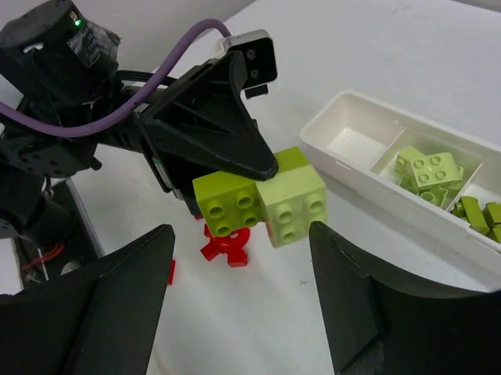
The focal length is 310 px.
> If someone dragged the yellow-green brick located at (293, 198) to the red lego located at (230, 245), would that drag bring the object closer to the camera or farther from it?
farther
> To align with the stationary gripper, must the yellow-green brick located at (293, 198) move right? Answer yes or no.
no
> Give the sideways direction in the photo in which the red lego located at (230, 245) must be moved to align with the gripper.
right
